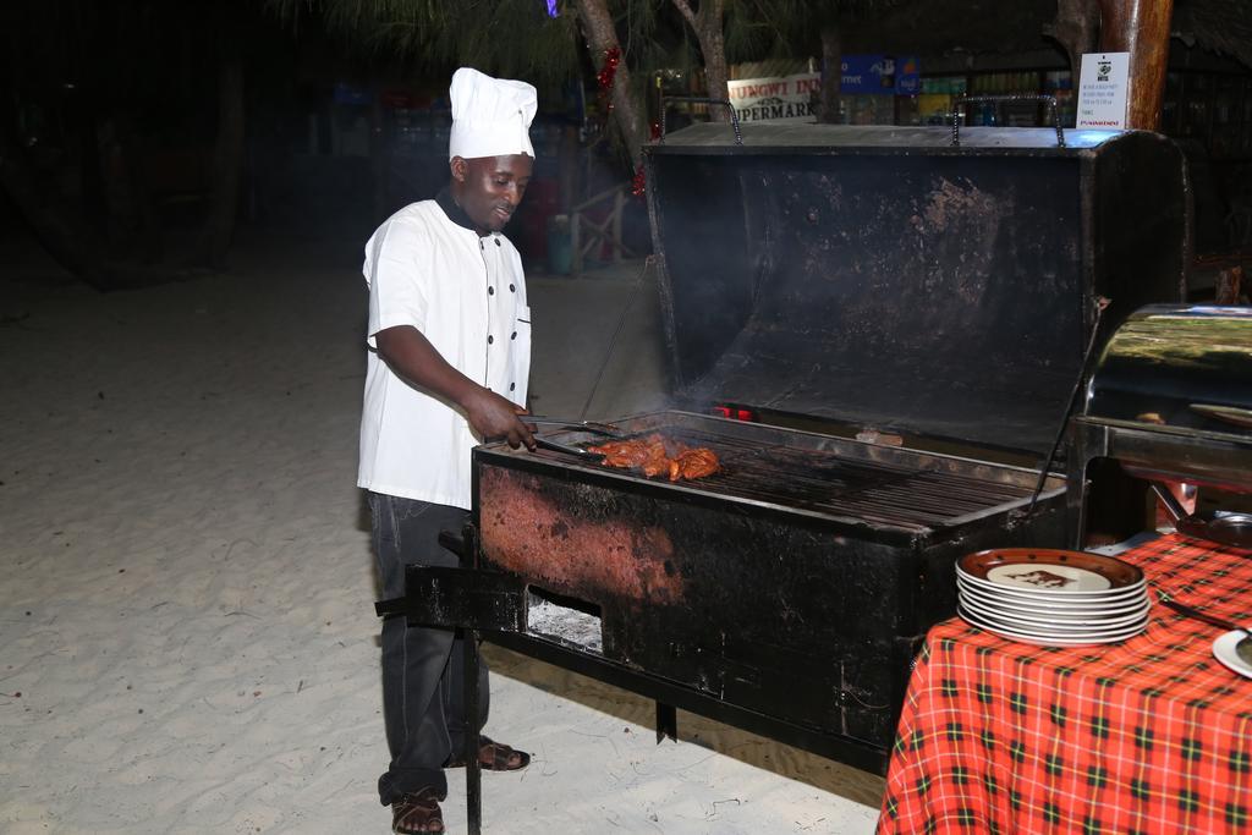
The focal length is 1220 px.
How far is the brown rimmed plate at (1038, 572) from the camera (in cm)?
229.5
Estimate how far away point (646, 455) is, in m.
3.168
